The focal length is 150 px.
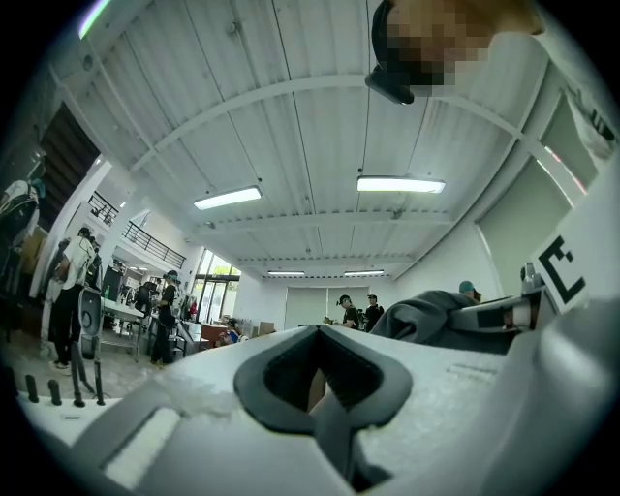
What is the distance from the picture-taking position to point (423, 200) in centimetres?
202.3

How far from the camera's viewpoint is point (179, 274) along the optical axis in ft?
14.831

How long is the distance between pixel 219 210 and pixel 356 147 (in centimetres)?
249.5

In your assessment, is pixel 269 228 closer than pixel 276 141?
No

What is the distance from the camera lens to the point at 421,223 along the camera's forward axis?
226.9cm

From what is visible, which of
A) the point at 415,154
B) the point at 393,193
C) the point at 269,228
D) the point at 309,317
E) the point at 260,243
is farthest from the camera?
the point at 309,317

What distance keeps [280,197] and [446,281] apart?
3.869 meters

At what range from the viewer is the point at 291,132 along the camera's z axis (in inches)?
51.06

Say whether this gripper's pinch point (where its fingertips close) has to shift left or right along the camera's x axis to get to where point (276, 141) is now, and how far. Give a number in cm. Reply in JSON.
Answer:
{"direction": "left", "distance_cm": 44.0}

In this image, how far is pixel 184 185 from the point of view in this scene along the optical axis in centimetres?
180.1

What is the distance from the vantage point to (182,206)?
7.289ft

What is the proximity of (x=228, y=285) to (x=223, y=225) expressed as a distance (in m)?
3.374

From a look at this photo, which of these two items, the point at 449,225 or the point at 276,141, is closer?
the point at 276,141

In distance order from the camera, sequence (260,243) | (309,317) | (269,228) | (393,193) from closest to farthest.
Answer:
(393,193) → (269,228) → (260,243) → (309,317)

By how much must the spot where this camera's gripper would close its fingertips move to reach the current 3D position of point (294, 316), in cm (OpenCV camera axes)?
(-68.5, 204.7, 460.5)

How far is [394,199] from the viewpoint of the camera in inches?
81.97

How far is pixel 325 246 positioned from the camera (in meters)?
3.526

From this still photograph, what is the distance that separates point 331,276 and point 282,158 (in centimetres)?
400.3

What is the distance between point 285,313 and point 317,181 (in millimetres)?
4314

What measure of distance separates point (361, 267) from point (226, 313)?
16.819 ft

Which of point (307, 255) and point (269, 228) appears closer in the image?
point (269, 228)

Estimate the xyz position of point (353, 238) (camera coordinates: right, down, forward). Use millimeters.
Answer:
(837, -335, 3174)

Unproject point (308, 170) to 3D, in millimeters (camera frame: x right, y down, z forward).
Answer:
(-84, -1079, 1736)

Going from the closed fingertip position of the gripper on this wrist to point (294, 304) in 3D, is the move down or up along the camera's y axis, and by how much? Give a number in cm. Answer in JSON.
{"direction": "down", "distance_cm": 167.9}

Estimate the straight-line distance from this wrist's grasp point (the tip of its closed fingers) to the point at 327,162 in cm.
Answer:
193.0

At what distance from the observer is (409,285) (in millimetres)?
4166

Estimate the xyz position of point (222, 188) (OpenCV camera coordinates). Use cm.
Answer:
(-143.8, -102.0, 195.4)
